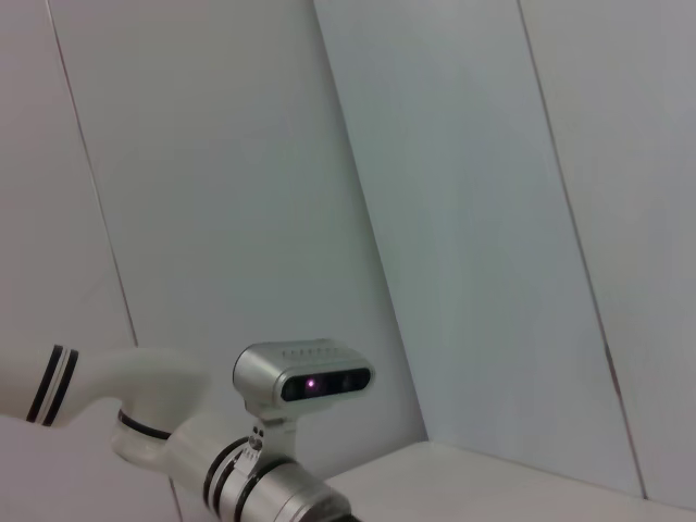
The camera sees the spot at (260,85) at a depth of 0.95 meters.
Relative to the camera, the spot at (563,200) sits at a depth of 0.63 meters.
In this image, the depth of the spot at (264,146) is roughly 0.96 meters.
